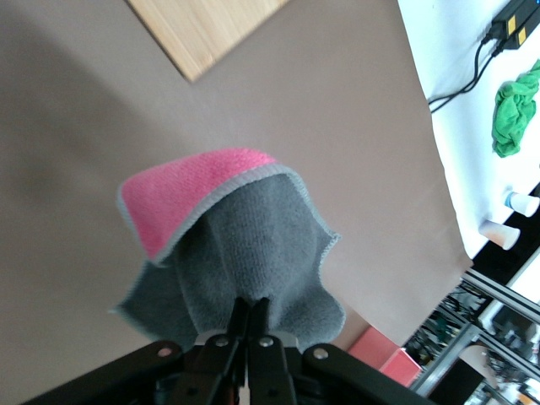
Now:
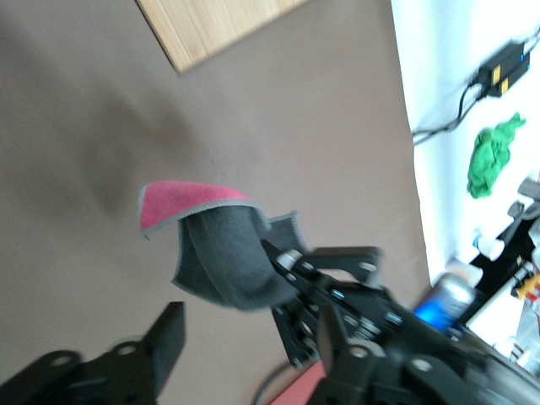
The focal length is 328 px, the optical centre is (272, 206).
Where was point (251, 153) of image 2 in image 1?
[270, 147]
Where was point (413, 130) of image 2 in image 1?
[428, 98]
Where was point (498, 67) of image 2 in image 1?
[512, 17]
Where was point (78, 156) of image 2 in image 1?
[110, 177]
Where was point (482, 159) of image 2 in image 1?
[505, 116]
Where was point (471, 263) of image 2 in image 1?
[505, 223]
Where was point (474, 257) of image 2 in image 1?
[508, 217]
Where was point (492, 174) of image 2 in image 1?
[518, 129]
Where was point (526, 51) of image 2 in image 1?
out of view
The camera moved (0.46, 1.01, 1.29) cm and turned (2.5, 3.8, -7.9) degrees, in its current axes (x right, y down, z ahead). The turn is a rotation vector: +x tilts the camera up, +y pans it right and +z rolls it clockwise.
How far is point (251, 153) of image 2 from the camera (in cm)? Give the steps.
Same point in image 1: (270, 147)
Lens distortion: small
Without the rotation = (270, 147) rotated by (-2.5, -3.8, 7.9) degrees = (255, 160)
Parallax in y = 160 − 153 = 7 px, too small to triangulate
Estimated depth ≈ 49.7 cm
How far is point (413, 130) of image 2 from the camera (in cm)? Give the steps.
Same point in image 1: (428, 98)
Lens distortion: small
Without the rotation = (428, 98) rotated by (-2.5, -3.8, 7.9) degrees = (412, 136)
Parallax in y = 136 − 130 = 6 px, too small to triangulate
Estimated depth ≈ 67.4 cm
